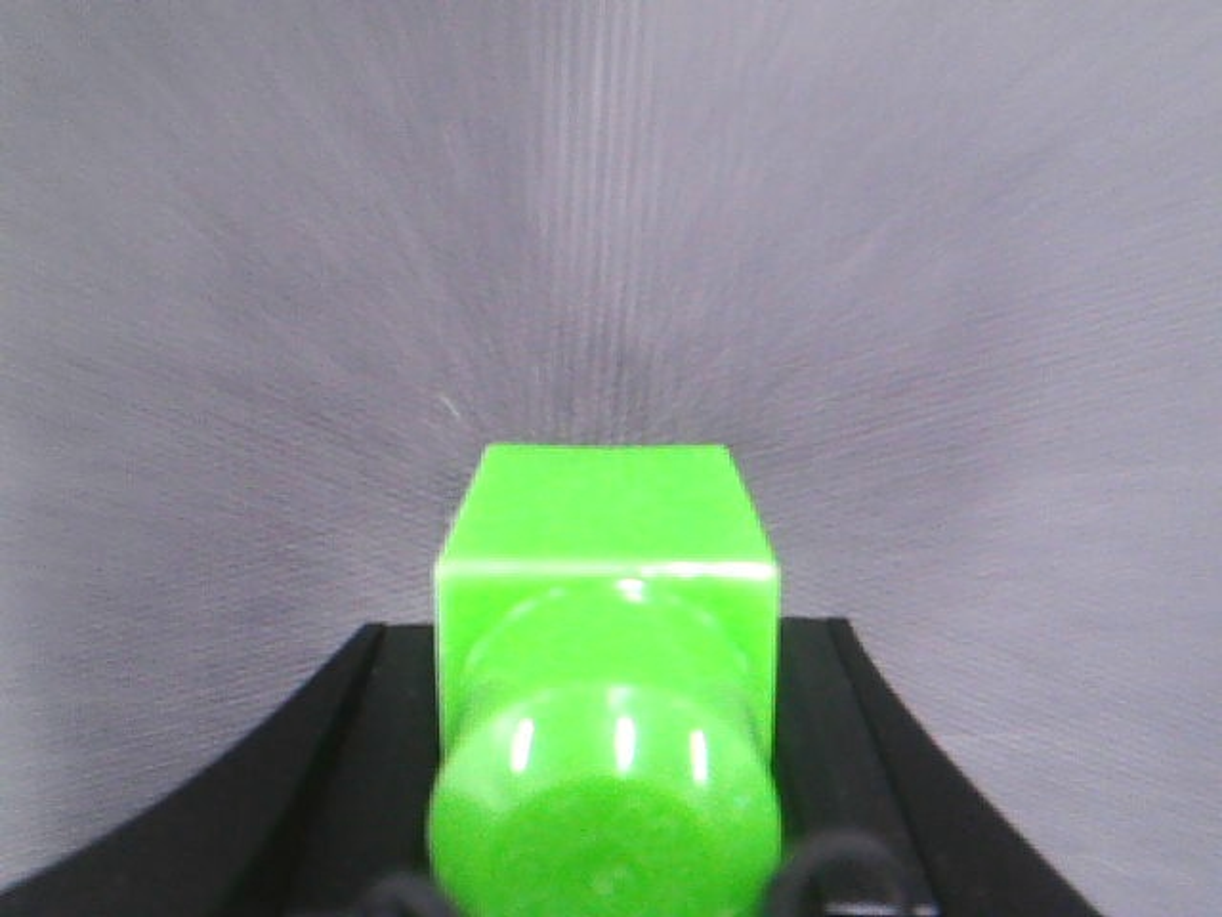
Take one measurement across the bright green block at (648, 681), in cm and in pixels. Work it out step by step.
Real size ≈ 3.2 cm
Opposite edges: (440, 681), (774, 681)
Size in the image = 774 − 440 = 334 px
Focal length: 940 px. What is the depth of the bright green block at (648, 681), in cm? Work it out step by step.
Depth = focal length × real size / size in the image = 940 × 3.2 / 334 = 9.0 cm
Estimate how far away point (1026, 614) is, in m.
0.16
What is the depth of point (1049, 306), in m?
0.15
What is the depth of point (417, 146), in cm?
15.2
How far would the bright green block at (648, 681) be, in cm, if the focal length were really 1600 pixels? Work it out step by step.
Depth = focal length × real size / size in the image = 1600 × 3.2 / 334 = 15.3 cm
